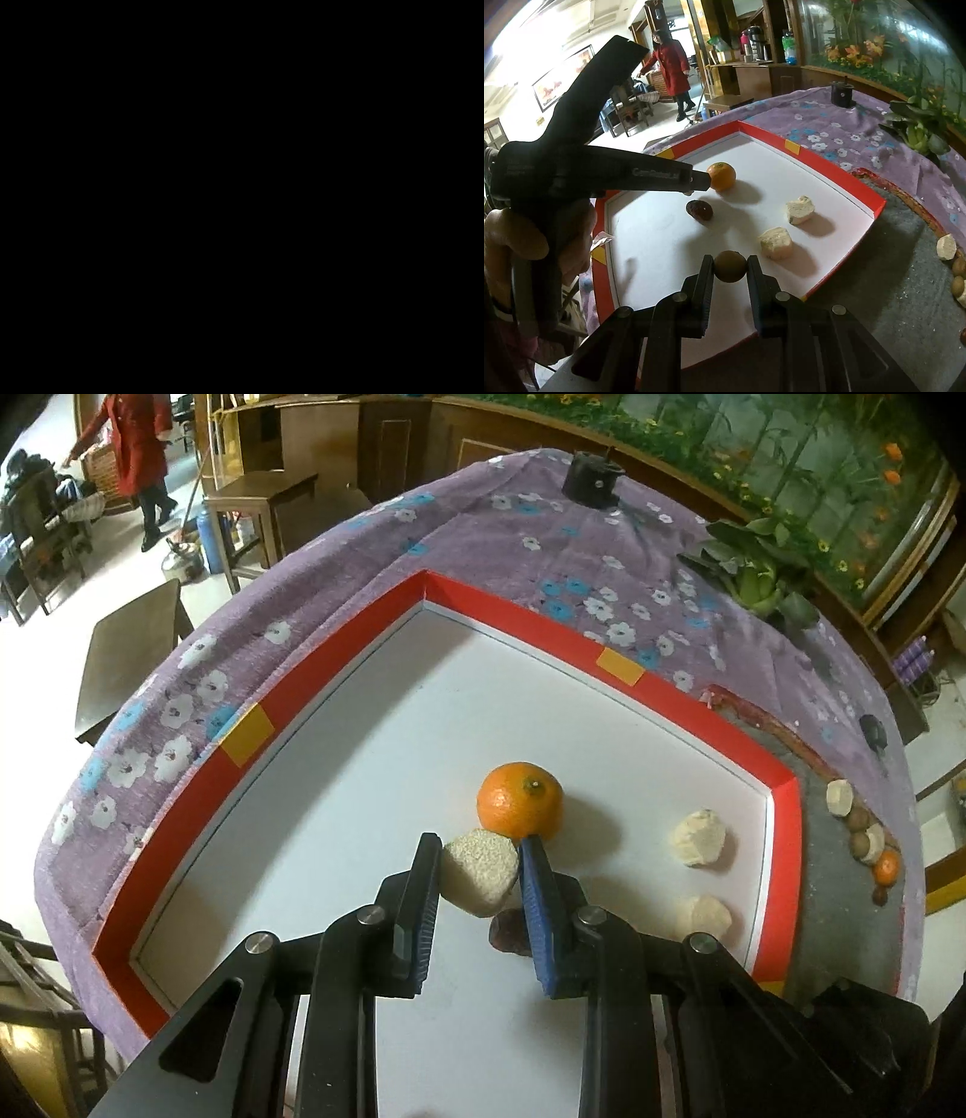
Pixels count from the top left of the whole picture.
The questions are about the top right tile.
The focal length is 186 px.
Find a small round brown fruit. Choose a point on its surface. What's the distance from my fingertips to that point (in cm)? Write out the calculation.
Where the fingertips would meet: pixel (728, 265), depth ≈ 12.9 cm
Small round brown fruit: pixel (730, 266), depth ≈ 11.0 cm
Ahead = object depth − fingertip depth = 11.0 − 12.9 = -1.9 cm
Right of the fingertips ≈ 0.1 cm
Down from the fingertips ≈ -0.5 cm
Distance = √(ahead² + right² + down²) = √((-1.9)² + 0.1² + (-0.5)²) = 2.0 cm
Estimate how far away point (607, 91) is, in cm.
6.7
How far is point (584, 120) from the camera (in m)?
0.064
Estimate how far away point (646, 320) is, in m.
0.066
